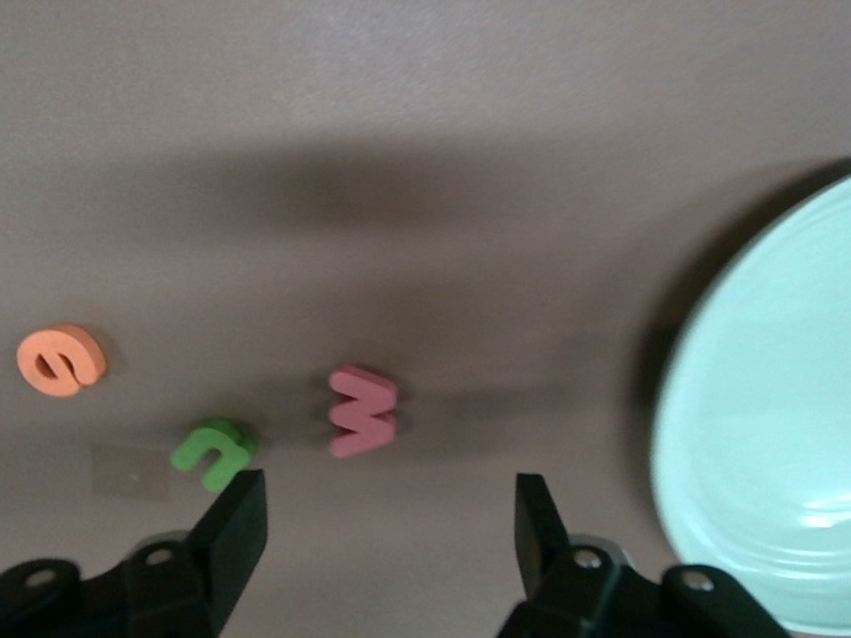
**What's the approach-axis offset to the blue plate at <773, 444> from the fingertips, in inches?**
2.4 inches

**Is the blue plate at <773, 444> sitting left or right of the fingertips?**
Right

